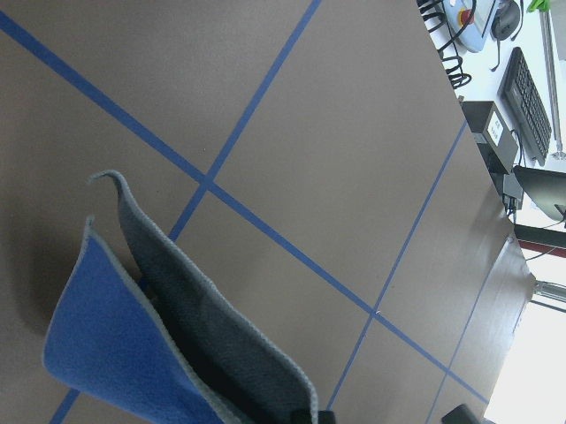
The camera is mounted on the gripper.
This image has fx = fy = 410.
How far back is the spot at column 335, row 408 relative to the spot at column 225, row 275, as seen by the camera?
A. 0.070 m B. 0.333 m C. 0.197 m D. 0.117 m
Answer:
C
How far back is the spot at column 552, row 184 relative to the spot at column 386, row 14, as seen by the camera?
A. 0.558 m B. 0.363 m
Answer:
B
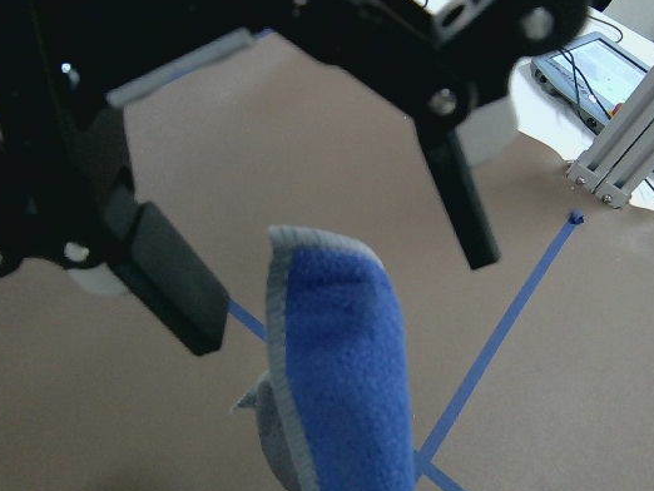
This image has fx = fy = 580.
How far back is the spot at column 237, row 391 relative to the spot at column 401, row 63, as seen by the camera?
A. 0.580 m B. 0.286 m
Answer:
B
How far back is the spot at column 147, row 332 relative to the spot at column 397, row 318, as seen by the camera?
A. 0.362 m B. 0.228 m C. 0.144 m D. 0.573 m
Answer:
B
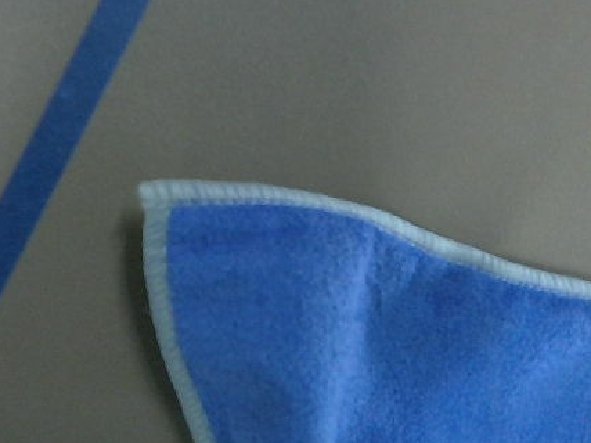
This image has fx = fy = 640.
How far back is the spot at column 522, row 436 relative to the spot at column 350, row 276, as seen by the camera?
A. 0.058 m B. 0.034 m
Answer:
B
